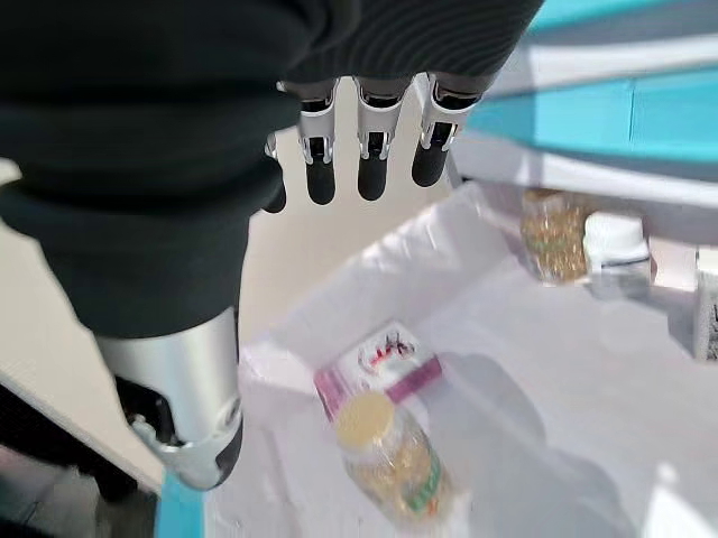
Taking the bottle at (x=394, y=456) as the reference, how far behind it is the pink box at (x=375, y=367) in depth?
Behind the bottle at (x=394, y=456), at a greater camera distance, sits the pink box at (x=375, y=367), by 0.100 m.
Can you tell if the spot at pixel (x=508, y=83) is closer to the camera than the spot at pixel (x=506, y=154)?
yes
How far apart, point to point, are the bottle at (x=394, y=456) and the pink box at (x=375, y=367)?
The actual distance between the bottle at (x=394, y=456) and the pink box at (x=375, y=367) is close to 0.103 m.
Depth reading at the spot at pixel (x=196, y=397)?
The camera is separated from the spot at pixel (x=196, y=397) by 0.068 m.
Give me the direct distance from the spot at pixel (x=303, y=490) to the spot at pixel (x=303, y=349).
A string stretched from the spot at pixel (x=303, y=490) to the spot at pixel (x=303, y=349) would measure 0.118 m.
